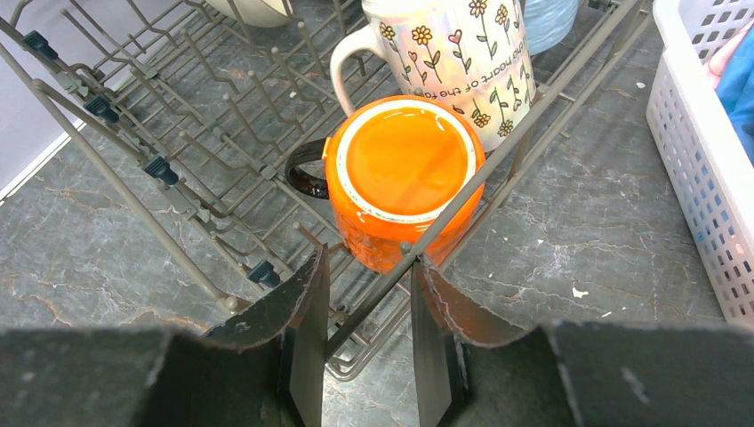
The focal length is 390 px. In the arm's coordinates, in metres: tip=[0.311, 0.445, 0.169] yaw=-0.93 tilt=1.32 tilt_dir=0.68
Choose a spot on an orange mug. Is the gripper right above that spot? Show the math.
Orange mug: at (405, 173)
Going straight down, the gripper lands at: (399, 322)
Offset right in the picture ≈ 0.014 m
Offset up in the picture ≈ 0.053 m
Picture right, in the arm's axes = (cos(yaw), sin(yaw)) = (cos(-0.93), sin(-0.93)) = (0.598, -0.802)
Picture up, in the arm's axes = (-sin(yaw), cos(yaw)) = (0.802, 0.598)
Move = offset right × picture right + offset up × picture up = 0.014 × (0.598, -0.802) + 0.053 × (0.802, 0.598) = (0.051, 0.020) m
Goal = tip + move = (0.311, 0.445) + (0.051, 0.020) = (0.362, 0.465) m
Length of the move = √(0.051² + 0.020²) = 0.055 m
Lined up (within 0.02 m)? 0.055 ≥ 0.02, so no
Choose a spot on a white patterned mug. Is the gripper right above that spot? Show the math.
White patterned mug: at (453, 53)
Going straight down, the gripper lands at: (399, 322)
Offset right in the picture ≈ 0.044 m
Offset up in the picture ≈ 0.128 m
Picture right, in the arm's axes = (cos(yaw), sin(yaw)) = (cos(-0.93), sin(-0.93)) = (0.598, -0.802)
Picture up, in the arm's axes = (-sin(yaw), cos(yaw)) = (0.802, 0.598)
Move = offset right × picture right + offset up × picture up = 0.044 × (0.598, -0.802) + 0.128 × (0.802, 0.598) = (0.129, 0.041) m
Goal = tip + move = (0.311, 0.445) + (0.129, 0.041) = (0.440, 0.486) m
Length of the move = √(0.129² + 0.041²) = 0.135 m
Lined up (within 0.02 m)? 0.135 ≥ 0.02, so no
